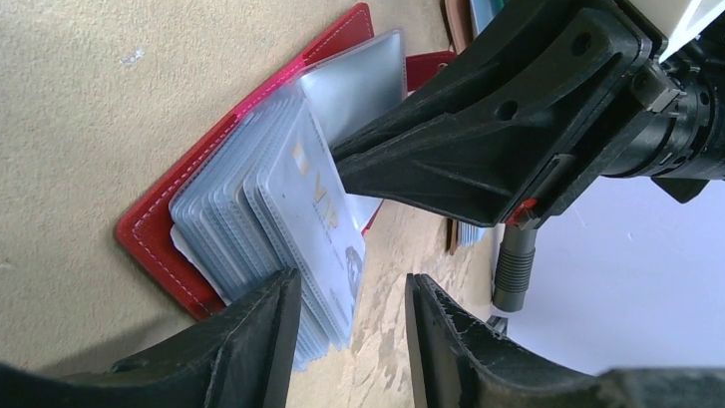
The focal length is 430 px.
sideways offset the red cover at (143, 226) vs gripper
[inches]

left 2.3

